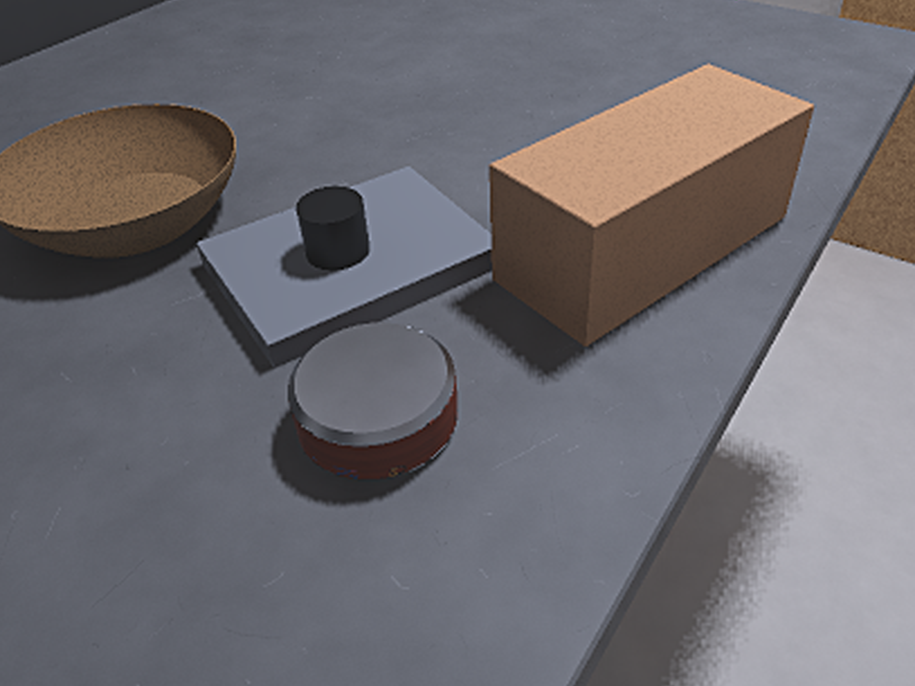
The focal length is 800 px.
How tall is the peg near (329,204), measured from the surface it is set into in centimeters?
3.6 centimeters
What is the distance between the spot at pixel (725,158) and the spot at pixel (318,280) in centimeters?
25.2 centimeters
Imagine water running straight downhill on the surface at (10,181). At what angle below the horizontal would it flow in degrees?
61 degrees
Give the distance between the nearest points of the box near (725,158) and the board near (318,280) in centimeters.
0.6 centimeters
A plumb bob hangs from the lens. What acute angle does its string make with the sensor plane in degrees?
43 degrees
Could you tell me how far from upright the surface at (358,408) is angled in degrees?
90 degrees
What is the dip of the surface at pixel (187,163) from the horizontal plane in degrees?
44 degrees
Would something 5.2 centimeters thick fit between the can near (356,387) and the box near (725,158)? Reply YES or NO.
YES
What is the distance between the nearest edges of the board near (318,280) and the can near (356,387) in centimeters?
2.7 centimeters
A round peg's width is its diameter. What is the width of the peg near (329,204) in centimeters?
4.1 centimeters
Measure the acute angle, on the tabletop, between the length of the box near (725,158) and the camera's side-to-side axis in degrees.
38 degrees
